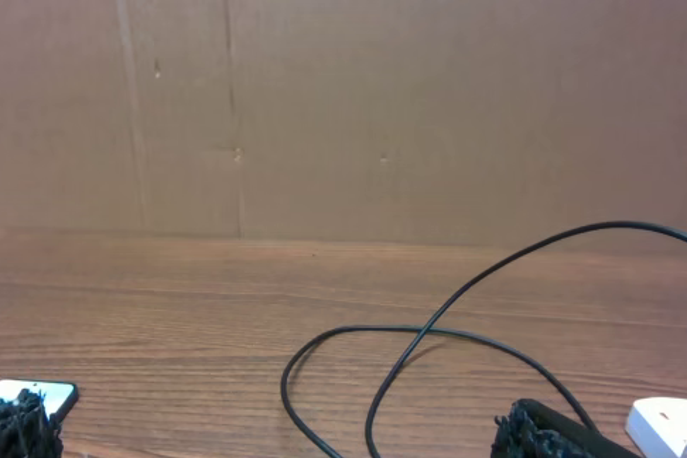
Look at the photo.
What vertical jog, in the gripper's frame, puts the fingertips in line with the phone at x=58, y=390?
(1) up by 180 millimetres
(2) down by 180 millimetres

2

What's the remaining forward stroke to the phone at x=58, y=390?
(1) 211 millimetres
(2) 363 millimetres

1

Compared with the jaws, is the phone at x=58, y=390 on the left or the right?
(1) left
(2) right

1

